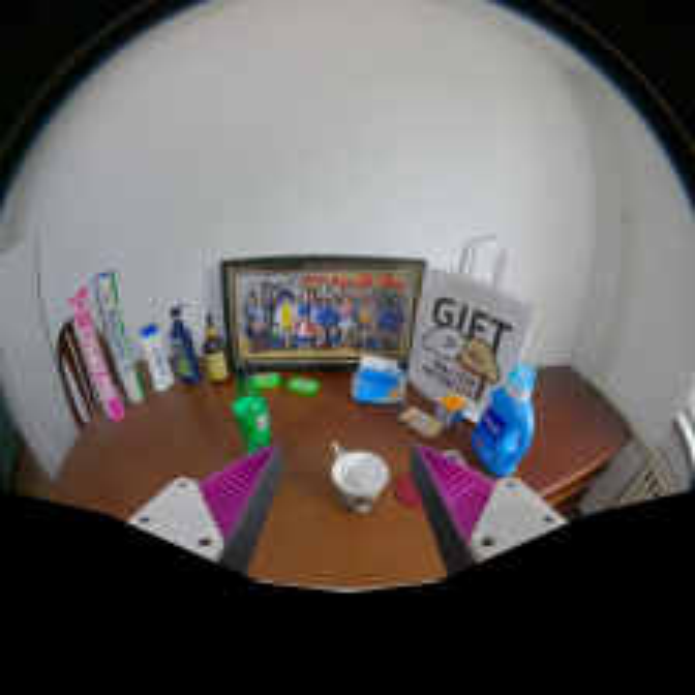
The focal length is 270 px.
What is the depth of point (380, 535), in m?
0.386
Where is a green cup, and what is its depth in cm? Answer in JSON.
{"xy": [252, 417], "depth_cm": 43.0}
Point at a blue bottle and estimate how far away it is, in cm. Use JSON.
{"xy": [507, 426], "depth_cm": 46.0}
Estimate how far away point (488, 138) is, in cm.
62.1
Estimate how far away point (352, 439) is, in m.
0.605
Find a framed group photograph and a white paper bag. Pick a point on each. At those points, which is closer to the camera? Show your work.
Framed group photograph: at (324, 311), depth ≈ 80.8 cm
White paper bag: at (473, 330), depth ≈ 59.8 cm
Comparison: 59.8 < 80.8
Closer to the camera: white paper bag
